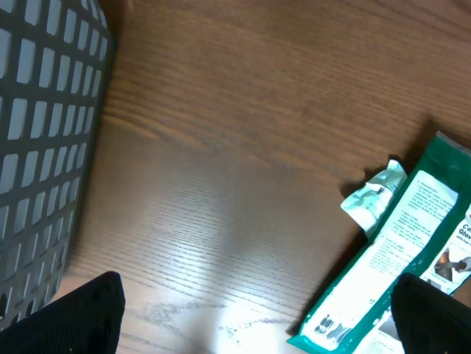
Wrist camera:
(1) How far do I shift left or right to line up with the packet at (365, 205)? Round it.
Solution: 5 in right.
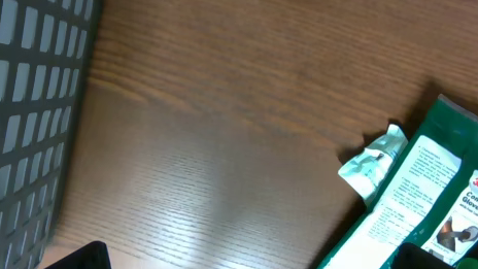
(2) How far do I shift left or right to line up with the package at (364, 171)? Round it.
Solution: 5 in right.
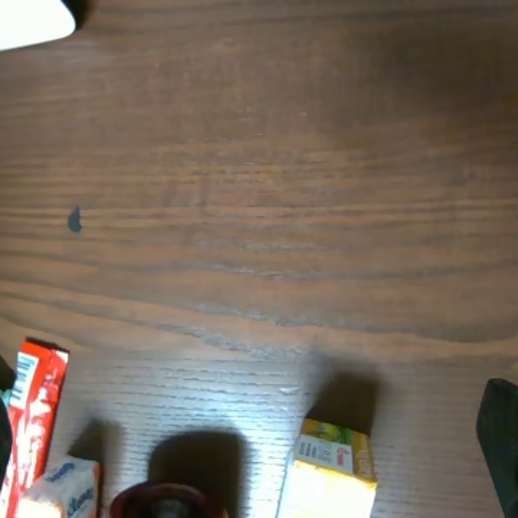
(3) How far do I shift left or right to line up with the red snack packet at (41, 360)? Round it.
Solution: 5 in left.
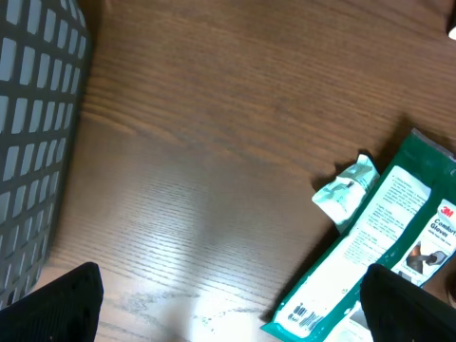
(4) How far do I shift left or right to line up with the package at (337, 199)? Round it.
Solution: 5 in right.
